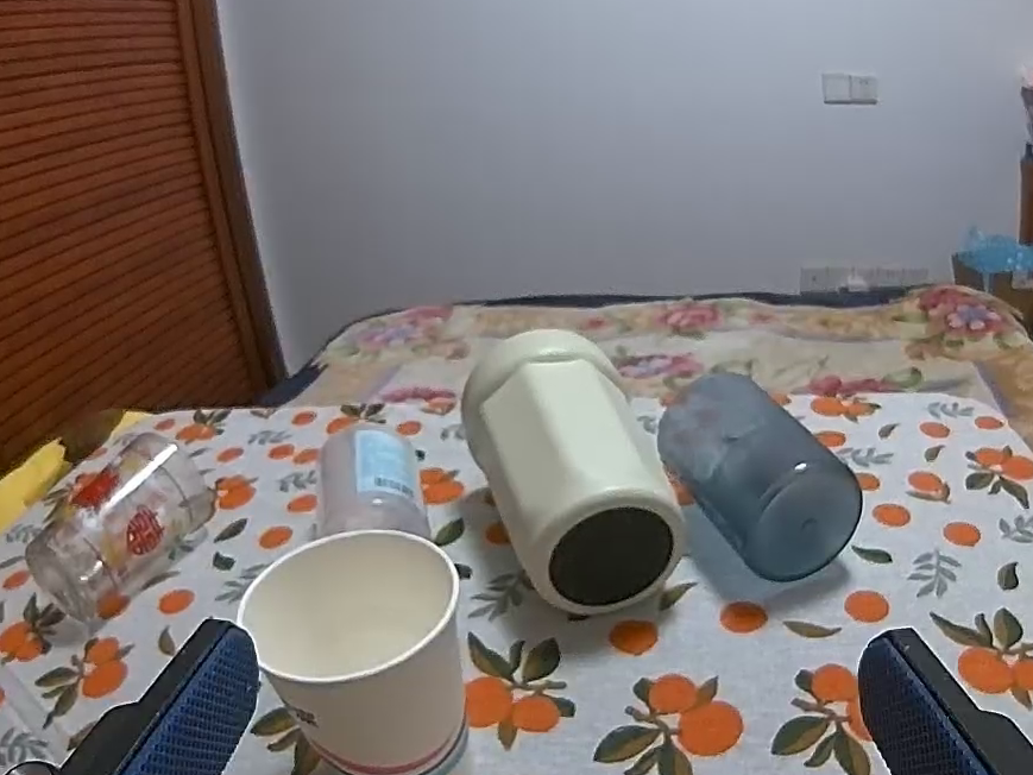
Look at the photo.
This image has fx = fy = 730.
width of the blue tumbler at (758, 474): 0.06 m
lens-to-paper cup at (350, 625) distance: 0.23 m
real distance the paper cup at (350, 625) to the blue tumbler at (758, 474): 0.18 m
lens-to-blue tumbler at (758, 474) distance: 0.31 m
